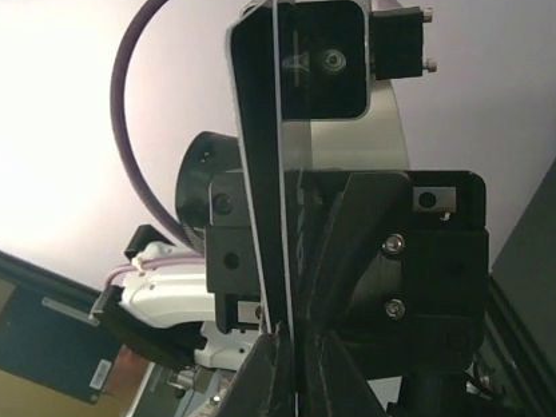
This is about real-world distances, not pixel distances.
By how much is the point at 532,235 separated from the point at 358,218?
60.8cm

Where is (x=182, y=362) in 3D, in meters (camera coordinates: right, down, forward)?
(-0.091, 0.146, 0.508)

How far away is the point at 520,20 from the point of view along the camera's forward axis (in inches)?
27.18

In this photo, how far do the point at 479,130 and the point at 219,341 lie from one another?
486mm

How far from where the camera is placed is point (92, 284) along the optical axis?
0.887 metres

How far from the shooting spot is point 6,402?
9.893ft

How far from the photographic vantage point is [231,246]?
0.648 ft

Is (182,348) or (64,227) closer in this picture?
(182,348)

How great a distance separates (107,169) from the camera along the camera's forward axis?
80.6cm

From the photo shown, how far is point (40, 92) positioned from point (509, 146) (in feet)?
2.280

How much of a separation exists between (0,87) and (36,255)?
11.04 inches

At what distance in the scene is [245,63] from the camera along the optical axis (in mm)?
94

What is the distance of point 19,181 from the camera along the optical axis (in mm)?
825

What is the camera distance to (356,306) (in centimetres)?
17.6

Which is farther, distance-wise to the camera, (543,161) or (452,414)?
(543,161)

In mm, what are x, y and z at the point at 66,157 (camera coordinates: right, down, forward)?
(-326, -80, 804)
